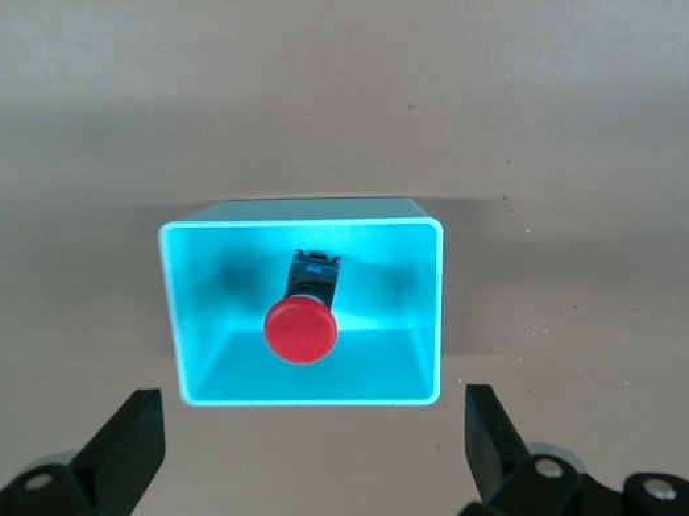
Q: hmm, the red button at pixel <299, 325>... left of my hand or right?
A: left
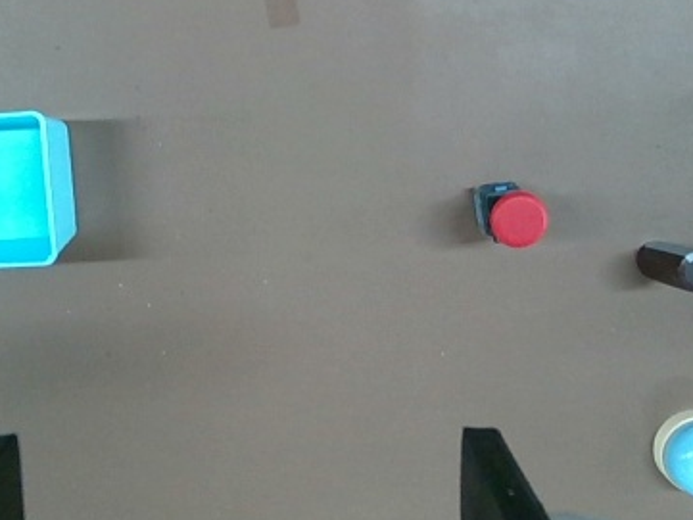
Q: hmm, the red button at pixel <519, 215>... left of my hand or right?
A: right
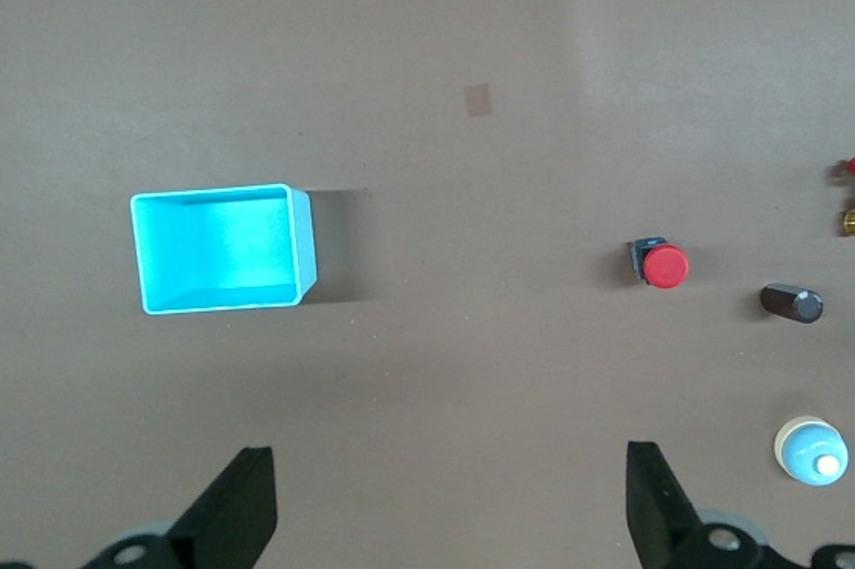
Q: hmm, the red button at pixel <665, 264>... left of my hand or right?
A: right
